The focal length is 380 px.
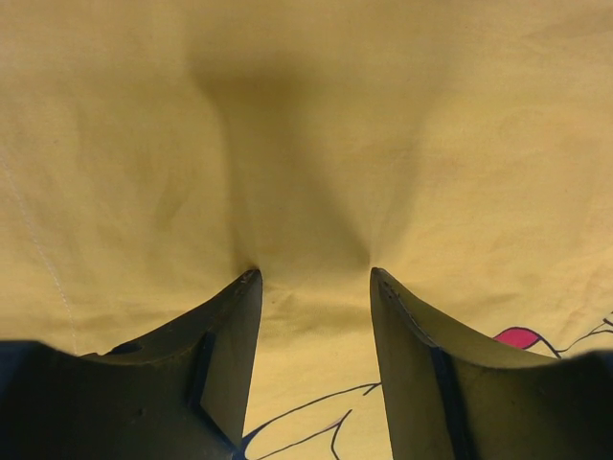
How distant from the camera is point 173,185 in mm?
118

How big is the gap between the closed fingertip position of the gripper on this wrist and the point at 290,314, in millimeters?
24

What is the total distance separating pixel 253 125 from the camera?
4.39 inches

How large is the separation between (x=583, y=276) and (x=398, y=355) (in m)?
0.141

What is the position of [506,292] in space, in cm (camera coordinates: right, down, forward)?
(9.4, 3.0, 17.9)

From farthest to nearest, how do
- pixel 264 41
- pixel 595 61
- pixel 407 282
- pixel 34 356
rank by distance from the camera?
pixel 407 282
pixel 595 61
pixel 264 41
pixel 34 356

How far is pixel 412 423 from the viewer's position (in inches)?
3.32

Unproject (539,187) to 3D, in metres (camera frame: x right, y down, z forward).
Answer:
(0.090, -0.017, 0.146)

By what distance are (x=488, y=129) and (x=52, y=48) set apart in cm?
13.0

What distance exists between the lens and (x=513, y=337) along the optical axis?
203 mm

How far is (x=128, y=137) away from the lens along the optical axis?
10.7cm

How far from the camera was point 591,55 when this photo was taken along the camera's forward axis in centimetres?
11.8

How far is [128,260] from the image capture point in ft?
0.431

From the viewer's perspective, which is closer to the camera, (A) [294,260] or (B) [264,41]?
(B) [264,41]

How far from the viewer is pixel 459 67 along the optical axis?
0.112 metres

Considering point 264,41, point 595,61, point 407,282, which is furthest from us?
point 407,282

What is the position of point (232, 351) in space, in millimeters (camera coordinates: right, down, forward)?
(-22, 33, 102)

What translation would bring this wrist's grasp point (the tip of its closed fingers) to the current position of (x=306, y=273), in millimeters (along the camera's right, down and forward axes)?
(-3, -2, 1)

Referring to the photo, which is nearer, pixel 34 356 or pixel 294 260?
pixel 34 356

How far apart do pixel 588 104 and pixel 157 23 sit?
13.9cm

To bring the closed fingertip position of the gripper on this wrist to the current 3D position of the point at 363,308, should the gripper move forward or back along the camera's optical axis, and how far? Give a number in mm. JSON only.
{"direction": "forward", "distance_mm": 18}

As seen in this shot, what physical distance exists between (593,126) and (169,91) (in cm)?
14.4

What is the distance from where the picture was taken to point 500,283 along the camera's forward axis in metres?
0.175

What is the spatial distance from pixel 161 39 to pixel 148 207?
0.051 meters

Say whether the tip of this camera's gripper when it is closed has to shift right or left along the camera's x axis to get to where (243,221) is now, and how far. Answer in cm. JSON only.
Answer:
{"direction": "left", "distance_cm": 2.5}

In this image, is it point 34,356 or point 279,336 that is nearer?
point 34,356
